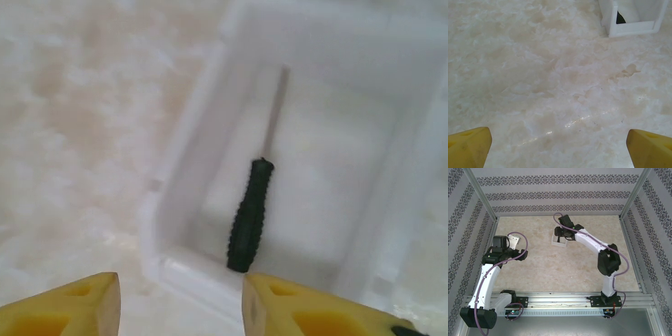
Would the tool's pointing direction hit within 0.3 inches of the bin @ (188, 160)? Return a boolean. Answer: false
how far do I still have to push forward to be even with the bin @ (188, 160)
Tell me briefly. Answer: Looks like 4.4 inches.
